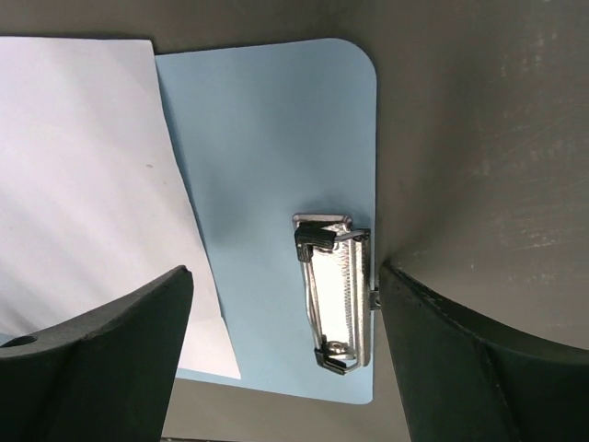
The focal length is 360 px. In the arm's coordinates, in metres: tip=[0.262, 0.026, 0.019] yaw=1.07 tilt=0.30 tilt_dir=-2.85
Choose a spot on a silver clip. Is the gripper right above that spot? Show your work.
Silver clip: pixel (332, 249)
Where the gripper would land: (290, 256)
Error right in the image ≈ 0.018 m
Error up in the image ≈ 0.015 m
Image right, in the arm's axes = (cos(yaw), sin(yaw)) = (cos(1.07), sin(1.07)) = (0.480, 0.877)
Image up, in the arm's axes = (-sin(yaw), cos(yaw)) = (-0.877, 0.480)
Move = error right × image right + error up × image up = 0.018 × (0.480, 0.877) + 0.015 × (-0.877, 0.480) = (-0.005, 0.023) m
Goal = tip + move = (0.262, 0.026) + (-0.005, 0.023) = (0.257, 0.049) m
Length of the move = √((-0.005)² + 0.023²) = 0.024 m
Lined up (within 0.02 m)? 0.024 ≥ 0.02, so no
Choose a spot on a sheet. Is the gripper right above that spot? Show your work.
Sheet: pixel (97, 216)
Where the gripper would land: (290, 256)
Error right in the image ≈ -0.092 m
Error up in the image ≈ 0.007 m
Image right, in the arm's axes = (cos(yaw), sin(yaw)) = (cos(1.07), sin(1.07)) = (0.480, 0.877)
Image up, in the arm's axes = (-sin(yaw), cos(yaw)) = (-0.877, 0.480)
Move = error right × image right + error up × image up = -0.092 × (0.480, 0.877) + 0.007 × (-0.877, 0.480) = (-0.050, -0.077) m
Goal = tip + move = (0.262, 0.026) + (-0.050, -0.077) = (0.212, -0.051) m
Length of the move = √((-0.050)² + (-0.077)²) = 0.092 m
Lined up (within 0.02 m)? 0.092 ≥ 0.02, so no
